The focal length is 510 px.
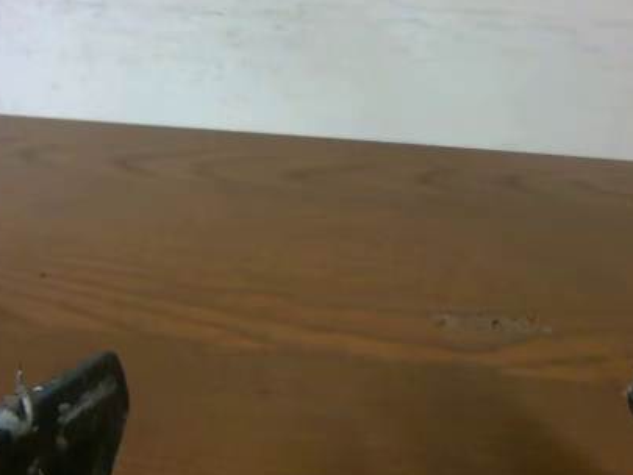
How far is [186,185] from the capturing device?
0.520m

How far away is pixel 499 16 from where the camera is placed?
1.589 feet

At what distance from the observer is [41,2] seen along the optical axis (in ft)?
1.935

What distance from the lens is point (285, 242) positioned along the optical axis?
17.06 inches

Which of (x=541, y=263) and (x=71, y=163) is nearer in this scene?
(x=541, y=263)

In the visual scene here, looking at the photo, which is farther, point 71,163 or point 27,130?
point 27,130

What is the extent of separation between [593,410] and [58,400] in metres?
0.293

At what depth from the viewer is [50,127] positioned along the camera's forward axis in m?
0.648

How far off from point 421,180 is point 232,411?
0.315 m

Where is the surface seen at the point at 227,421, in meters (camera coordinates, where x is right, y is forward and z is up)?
(-0.048, 0.292, -0.102)

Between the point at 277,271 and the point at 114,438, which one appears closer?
the point at 114,438

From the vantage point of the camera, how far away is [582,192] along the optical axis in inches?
19.35

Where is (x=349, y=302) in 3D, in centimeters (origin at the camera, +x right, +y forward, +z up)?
(2.5, 37.0, -4.7)

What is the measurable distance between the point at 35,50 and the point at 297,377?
53.7 cm

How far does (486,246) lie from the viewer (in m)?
0.423

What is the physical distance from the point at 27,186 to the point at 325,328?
1.171 feet

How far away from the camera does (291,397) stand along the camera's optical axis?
303mm

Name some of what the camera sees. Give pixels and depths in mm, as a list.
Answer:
- white wall [377, 22]: 514 mm
